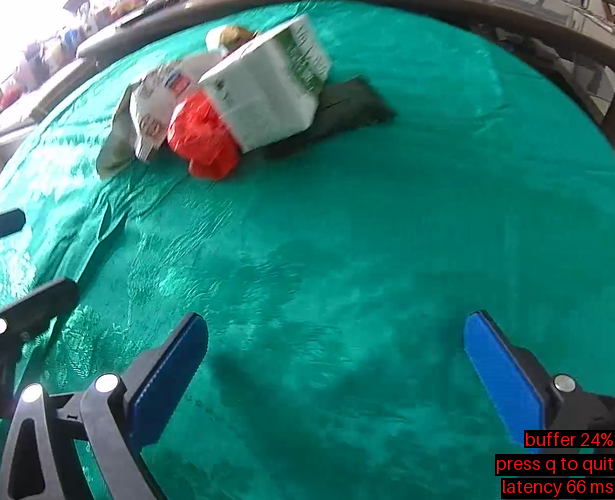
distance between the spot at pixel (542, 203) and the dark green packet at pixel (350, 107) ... 13 cm
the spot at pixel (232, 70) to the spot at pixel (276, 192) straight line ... 7 cm
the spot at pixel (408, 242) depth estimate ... 14 cm
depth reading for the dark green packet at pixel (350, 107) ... 18 cm
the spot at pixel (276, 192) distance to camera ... 16 cm
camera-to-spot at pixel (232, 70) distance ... 12 cm
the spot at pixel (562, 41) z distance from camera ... 29 cm
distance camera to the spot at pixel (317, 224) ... 15 cm
